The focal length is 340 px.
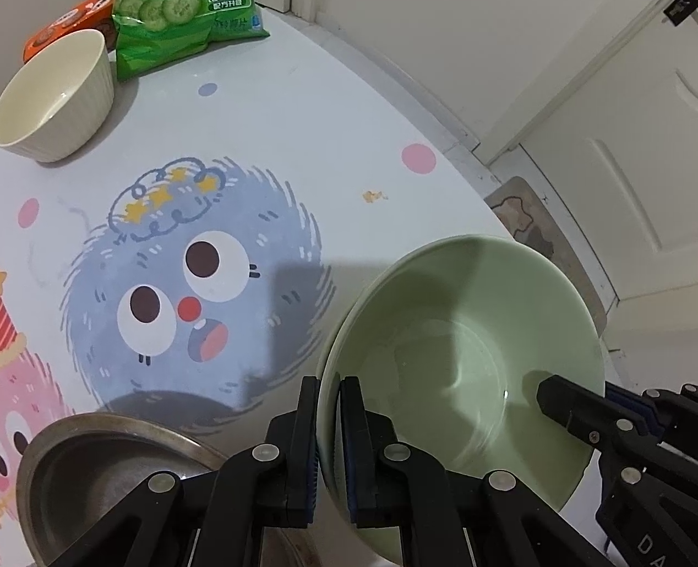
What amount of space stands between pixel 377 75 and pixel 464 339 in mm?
1198

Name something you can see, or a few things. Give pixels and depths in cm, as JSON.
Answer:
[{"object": "pale green bowl", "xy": [467, 348], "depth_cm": 15.3}, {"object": "steel pan", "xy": [109, 468], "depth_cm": 14.0}]

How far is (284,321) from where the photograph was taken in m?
0.186

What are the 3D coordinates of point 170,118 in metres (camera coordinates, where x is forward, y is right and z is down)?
(0.198, -0.125, -0.120)

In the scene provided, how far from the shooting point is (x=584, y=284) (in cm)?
104.5

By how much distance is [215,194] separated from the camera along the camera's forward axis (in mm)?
193

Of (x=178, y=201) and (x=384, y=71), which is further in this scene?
(x=384, y=71)

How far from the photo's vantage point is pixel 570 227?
42.51 inches

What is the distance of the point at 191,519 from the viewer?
57mm

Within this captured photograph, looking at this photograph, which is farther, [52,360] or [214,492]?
[52,360]

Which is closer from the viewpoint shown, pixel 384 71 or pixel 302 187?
pixel 302 187

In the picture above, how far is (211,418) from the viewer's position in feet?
0.553

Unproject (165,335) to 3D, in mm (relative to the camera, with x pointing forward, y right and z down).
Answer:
(173, -105, 29)

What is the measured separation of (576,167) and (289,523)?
1264 millimetres

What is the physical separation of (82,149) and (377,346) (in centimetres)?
25.2

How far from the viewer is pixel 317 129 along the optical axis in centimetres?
21.2

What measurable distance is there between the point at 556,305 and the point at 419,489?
0.312ft

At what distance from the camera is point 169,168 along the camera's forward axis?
0.626ft
